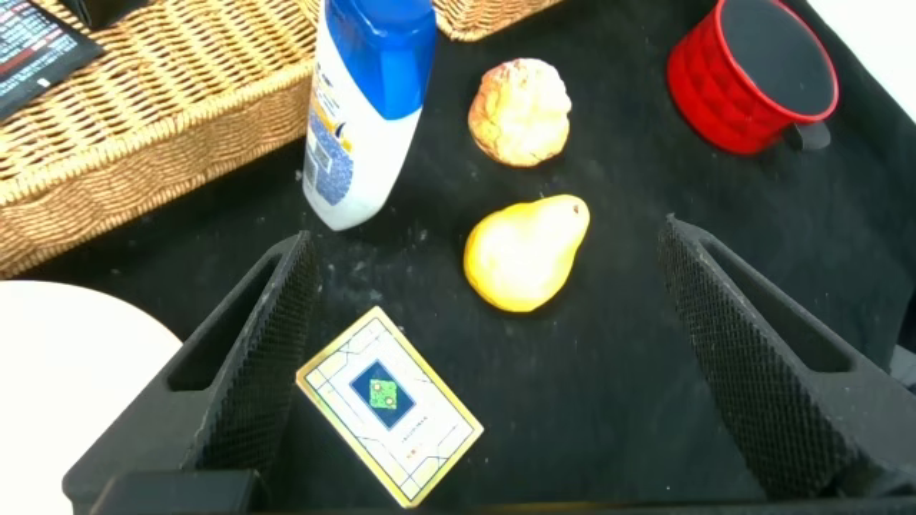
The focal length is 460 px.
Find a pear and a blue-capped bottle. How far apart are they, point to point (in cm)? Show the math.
Pear: at (525, 238), depth ≈ 27.6 cm
Blue-capped bottle: at (377, 33), depth ≈ 15.6 cm
Offset in the image plane ≈ 9.5 cm
Depth offset = 27.6 − 15.6 = 12.0 cm
Straight-line distance = √(offset in the image plane² + depth offset²) = √(9.5² + 12.0²) = 15.3 cm
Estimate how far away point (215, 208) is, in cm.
27.8
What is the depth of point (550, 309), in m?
0.330
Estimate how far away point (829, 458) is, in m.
0.068
